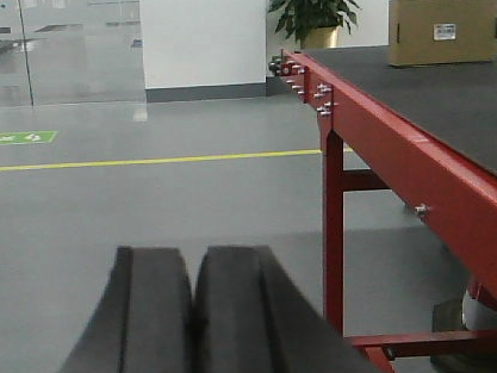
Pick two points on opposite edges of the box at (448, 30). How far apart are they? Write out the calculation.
Real span ≈ 24.1 cm
Endpoints: (388, 33), (494, 28)
Apparent span = √((494 − 388)² + (33 − 28)²) = 106 px
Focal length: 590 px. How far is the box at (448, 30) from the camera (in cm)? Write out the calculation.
Distance = focal length × real span / apparent span = 590 × 24.1 / 106 = 134.1 cm
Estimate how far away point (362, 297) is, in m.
1.808
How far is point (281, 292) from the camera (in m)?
0.101
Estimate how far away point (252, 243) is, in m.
2.172
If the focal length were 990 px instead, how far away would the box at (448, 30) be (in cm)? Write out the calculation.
Distance = focal length × real span / apparent span = 990 × 24.1 / 106 = 225.1 cm
